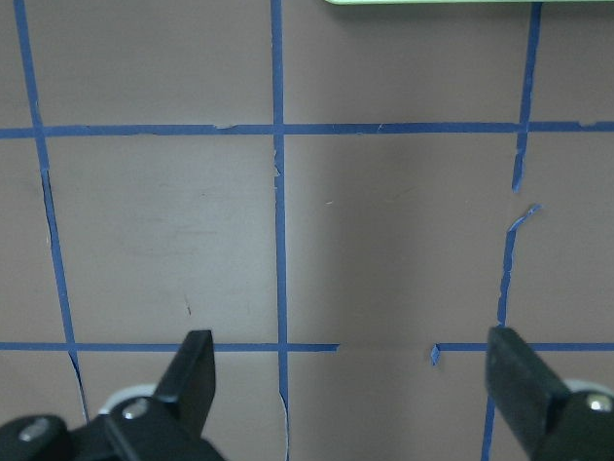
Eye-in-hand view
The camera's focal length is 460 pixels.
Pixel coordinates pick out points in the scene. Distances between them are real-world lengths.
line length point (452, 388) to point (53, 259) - 0.46 meters
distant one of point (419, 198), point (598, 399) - point (419, 198)
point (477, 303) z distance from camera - 0.48 meters
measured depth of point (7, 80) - 0.44 meters
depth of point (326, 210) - 0.46 meters
